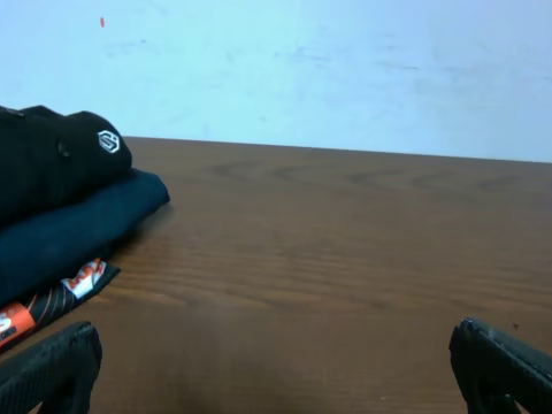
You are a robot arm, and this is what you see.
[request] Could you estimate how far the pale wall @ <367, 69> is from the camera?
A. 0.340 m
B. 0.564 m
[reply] B
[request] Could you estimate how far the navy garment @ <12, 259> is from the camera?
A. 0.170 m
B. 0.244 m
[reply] B
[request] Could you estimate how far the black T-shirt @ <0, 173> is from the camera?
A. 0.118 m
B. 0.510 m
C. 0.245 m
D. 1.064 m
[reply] C
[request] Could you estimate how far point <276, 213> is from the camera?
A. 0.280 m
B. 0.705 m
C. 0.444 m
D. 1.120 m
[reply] C
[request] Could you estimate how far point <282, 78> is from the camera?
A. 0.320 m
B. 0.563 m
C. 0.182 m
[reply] B
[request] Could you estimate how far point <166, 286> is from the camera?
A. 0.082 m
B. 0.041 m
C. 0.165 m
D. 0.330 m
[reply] D
